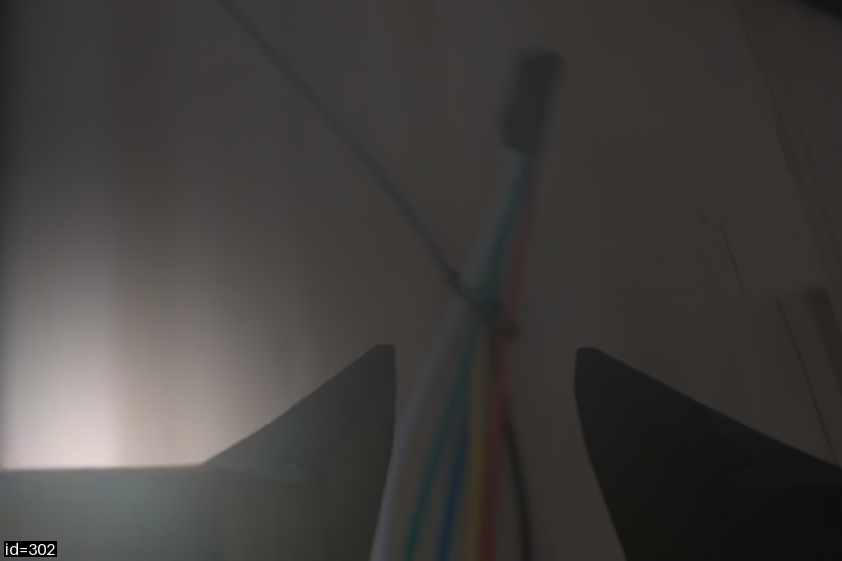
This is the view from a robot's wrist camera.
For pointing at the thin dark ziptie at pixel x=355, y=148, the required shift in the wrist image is up.
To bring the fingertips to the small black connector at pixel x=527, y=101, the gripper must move 1.0 inches right, 2.2 inches up and 5.8 inches forward.
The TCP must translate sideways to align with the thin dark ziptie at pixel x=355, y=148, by 2.1 inches left.
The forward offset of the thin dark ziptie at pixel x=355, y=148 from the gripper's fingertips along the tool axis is 5.5 inches.
